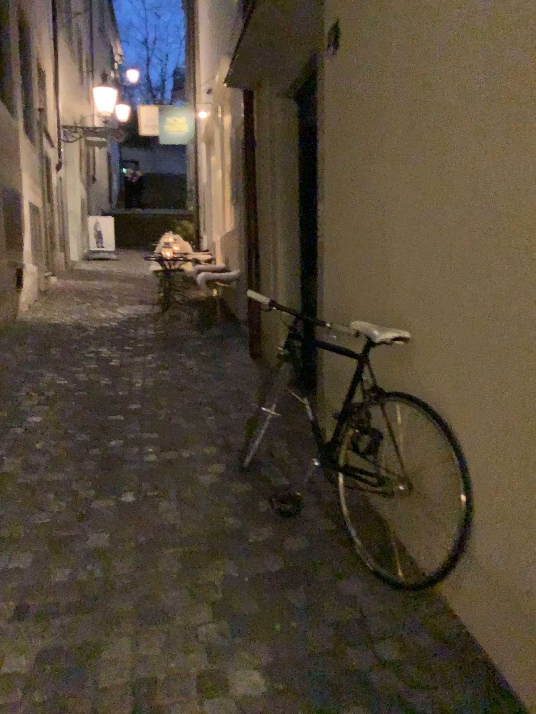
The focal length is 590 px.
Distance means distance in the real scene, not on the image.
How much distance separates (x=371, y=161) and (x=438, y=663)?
1897 millimetres

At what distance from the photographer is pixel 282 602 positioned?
1960mm

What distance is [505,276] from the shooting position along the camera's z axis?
5.06ft

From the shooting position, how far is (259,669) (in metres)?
1.68

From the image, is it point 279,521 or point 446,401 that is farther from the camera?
point 279,521

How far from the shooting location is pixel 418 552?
2.12 m

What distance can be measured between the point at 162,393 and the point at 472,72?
3.08m

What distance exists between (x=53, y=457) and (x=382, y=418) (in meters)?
1.79

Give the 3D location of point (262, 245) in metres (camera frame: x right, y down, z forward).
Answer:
(-0.03, -0.82, 4.60)

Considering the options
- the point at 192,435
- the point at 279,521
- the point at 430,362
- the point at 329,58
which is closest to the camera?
the point at 430,362

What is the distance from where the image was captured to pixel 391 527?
2318 mm

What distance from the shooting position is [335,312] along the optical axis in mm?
3154

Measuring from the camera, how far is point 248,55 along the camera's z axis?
160 inches

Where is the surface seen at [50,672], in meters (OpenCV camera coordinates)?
(-0.61, 0.92, 1.66)

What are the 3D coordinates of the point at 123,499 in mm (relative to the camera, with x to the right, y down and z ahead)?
(-656, 684, 2666)

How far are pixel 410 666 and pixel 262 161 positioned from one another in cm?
362

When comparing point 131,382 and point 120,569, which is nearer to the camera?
point 120,569

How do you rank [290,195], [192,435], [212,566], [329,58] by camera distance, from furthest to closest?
[290,195] → [192,435] → [329,58] → [212,566]

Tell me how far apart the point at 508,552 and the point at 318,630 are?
0.64 m

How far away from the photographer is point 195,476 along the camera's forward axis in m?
2.89

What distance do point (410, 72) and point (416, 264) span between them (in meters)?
0.68

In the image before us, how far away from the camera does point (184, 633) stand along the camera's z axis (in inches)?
72.1

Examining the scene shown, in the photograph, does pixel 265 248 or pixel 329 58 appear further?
pixel 265 248
